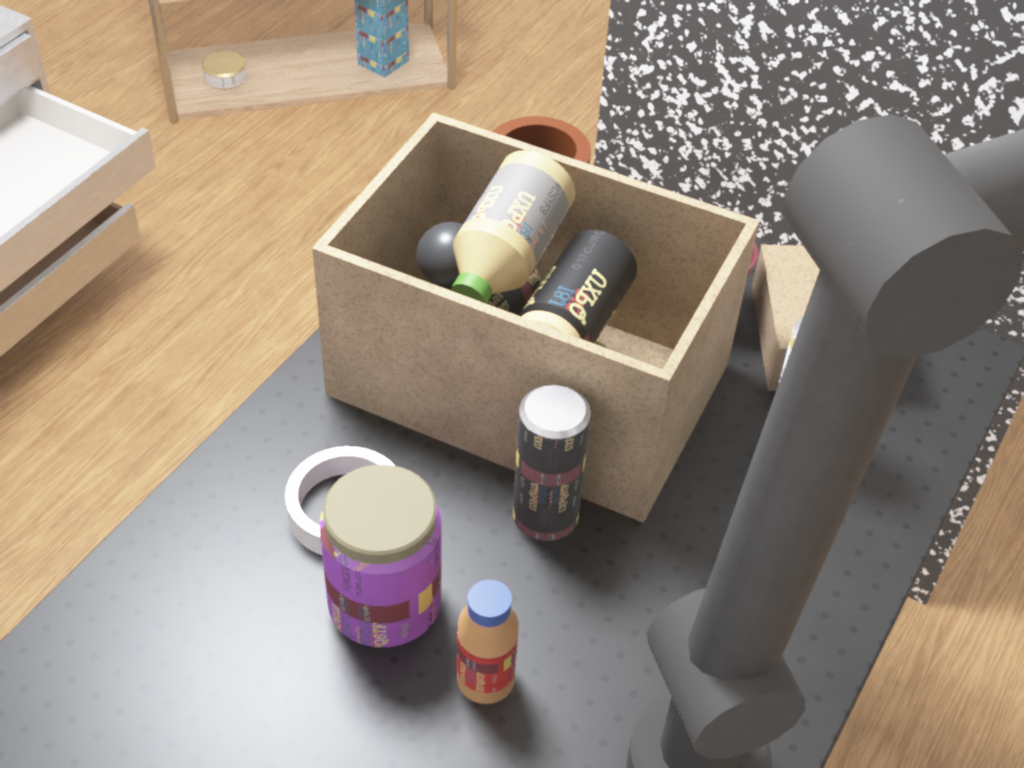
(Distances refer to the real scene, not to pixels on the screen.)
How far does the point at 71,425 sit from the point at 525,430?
1277mm

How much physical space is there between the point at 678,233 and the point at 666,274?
0.161 ft

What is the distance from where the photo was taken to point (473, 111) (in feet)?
8.777

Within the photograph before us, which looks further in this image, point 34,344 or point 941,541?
point 34,344

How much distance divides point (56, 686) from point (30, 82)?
1.335 meters

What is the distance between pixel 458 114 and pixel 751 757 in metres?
1.906

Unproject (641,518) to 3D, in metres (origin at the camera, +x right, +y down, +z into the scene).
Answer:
(0.105, 0.109, 1.120)

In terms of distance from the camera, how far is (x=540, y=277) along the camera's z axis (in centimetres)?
126.8

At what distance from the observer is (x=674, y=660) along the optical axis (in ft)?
2.821

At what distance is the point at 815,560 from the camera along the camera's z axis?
2.460ft

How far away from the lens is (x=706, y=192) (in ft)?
5.498

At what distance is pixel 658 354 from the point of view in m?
1.248

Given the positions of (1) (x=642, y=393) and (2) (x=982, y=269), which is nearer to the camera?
(2) (x=982, y=269)

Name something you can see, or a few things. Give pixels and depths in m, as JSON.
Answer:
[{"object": "jar", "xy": [584, 286], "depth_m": 1.102}]

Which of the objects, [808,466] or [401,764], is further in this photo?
[401,764]

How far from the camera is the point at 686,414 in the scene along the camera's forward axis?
1.129 meters

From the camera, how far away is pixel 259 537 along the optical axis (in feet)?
3.603

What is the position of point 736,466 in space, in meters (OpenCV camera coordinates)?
(0.189, 0.070, 1.167)
